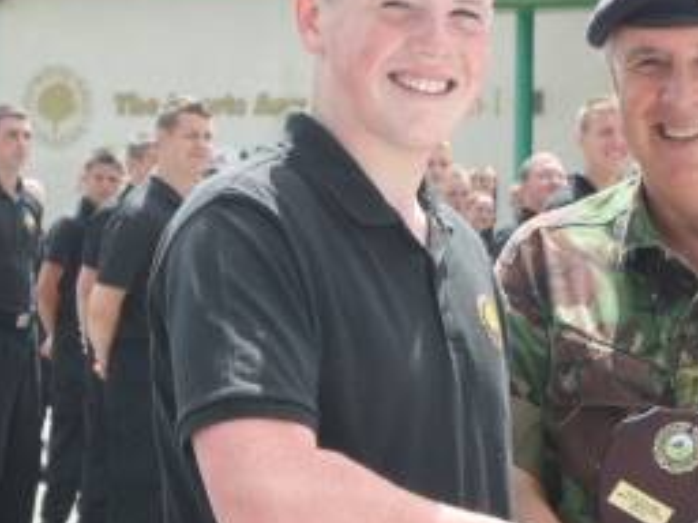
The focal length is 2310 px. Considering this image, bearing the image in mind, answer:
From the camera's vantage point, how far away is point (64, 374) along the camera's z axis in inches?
474

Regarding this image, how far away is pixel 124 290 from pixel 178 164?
49 cm

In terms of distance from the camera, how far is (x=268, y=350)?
2.60 m

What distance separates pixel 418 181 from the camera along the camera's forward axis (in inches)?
117

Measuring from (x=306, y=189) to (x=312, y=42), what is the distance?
8.8 inches

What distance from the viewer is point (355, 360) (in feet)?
8.94

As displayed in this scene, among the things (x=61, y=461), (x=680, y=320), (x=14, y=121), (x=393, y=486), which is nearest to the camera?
(x=393, y=486)

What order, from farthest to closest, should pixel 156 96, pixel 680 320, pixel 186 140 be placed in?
pixel 156 96, pixel 186 140, pixel 680 320

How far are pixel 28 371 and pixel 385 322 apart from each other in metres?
7.57

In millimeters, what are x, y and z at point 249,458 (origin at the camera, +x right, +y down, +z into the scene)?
(-109, 217, 2542)

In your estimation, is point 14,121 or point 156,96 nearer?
point 14,121

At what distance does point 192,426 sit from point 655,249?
2.79ft

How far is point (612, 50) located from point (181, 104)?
5305 mm

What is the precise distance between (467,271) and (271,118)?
1099 inches

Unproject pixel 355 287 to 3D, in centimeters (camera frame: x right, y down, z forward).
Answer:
(1, 3, 276)

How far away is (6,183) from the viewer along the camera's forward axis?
1036 cm

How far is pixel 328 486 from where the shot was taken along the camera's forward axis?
2.53 m

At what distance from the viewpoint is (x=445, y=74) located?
112 inches

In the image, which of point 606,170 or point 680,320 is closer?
point 680,320

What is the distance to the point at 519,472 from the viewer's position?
3.10 m

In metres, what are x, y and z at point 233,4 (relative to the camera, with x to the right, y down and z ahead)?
(-1.56, -3.47, 31.45)

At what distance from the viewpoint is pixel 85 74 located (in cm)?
3231

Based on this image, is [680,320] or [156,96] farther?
[156,96]
